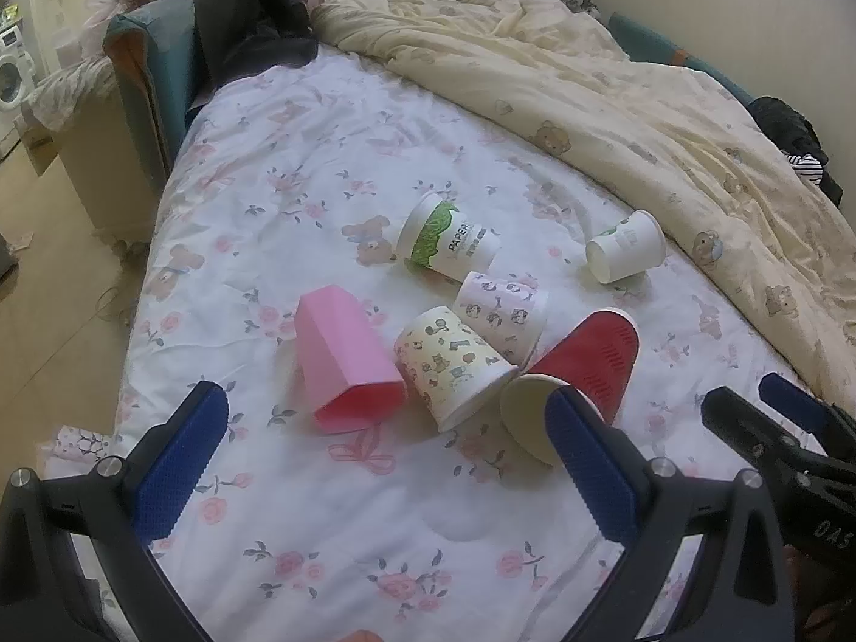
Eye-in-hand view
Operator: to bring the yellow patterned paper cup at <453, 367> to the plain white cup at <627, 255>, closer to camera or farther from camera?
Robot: Farther.
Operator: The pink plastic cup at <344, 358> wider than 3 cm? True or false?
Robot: True.
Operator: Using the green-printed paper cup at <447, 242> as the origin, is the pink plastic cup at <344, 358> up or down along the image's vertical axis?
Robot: Down.
